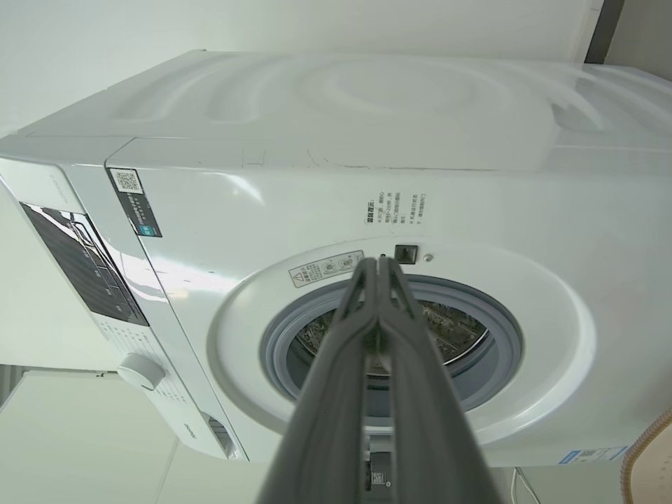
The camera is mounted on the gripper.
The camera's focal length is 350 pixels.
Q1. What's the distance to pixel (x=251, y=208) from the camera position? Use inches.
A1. Around 11.5 in.

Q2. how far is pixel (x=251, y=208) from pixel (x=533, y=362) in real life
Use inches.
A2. I get 16.0 in.

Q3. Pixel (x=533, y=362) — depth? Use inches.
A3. Depth: 17.2 in.

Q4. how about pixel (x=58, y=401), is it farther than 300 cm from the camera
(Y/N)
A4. N

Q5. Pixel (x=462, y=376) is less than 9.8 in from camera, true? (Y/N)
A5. N

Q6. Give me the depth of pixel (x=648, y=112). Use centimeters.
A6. Close to 37.6 cm.

